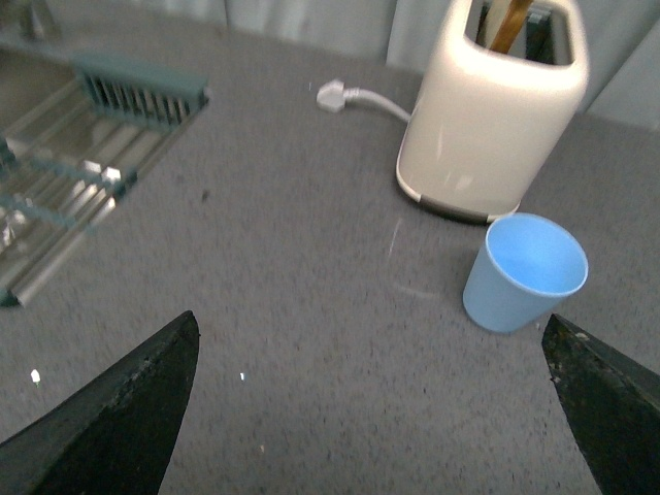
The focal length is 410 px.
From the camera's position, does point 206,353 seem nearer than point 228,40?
Yes

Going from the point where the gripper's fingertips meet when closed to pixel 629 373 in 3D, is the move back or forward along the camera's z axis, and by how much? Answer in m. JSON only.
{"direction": "back", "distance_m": 0.024}

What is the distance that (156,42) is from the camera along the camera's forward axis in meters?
0.630

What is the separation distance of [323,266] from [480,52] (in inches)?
8.74

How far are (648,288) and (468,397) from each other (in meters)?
0.239

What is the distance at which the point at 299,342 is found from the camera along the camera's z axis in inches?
13.40

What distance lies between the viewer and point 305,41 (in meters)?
0.667

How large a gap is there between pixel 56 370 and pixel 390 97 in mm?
503

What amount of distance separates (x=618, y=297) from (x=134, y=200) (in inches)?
19.46

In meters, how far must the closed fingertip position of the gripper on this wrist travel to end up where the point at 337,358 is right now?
0.243

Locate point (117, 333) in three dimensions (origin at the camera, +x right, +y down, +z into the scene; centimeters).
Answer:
(-17.3, 6.5, 33.3)

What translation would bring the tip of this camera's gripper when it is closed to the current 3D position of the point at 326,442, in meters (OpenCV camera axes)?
(-0.012, 0.118, 0.194)

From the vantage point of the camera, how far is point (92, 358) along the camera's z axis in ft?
1.045

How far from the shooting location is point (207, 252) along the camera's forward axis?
15.29 inches

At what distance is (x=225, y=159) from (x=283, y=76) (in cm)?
19.8

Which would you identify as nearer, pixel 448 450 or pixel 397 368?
pixel 448 450

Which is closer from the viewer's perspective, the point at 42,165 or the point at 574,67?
the point at 574,67

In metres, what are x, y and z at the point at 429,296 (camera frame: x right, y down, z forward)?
(0.092, 0.039, 0.380)

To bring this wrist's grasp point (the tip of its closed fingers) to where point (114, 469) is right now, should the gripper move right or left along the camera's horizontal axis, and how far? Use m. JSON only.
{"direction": "left", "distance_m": 0.047}

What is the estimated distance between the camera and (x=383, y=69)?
2.059ft

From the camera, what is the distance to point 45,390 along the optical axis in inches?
11.85

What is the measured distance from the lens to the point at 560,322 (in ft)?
0.320

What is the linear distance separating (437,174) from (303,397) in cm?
23.8

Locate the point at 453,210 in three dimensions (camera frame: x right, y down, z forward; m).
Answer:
(0.127, -0.044, 0.422)

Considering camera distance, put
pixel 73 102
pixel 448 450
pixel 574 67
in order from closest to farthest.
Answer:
pixel 448 450 < pixel 574 67 < pixel 73 102

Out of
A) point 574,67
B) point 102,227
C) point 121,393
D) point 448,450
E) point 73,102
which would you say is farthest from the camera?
point 73,102

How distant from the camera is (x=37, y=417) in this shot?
11.40 inches
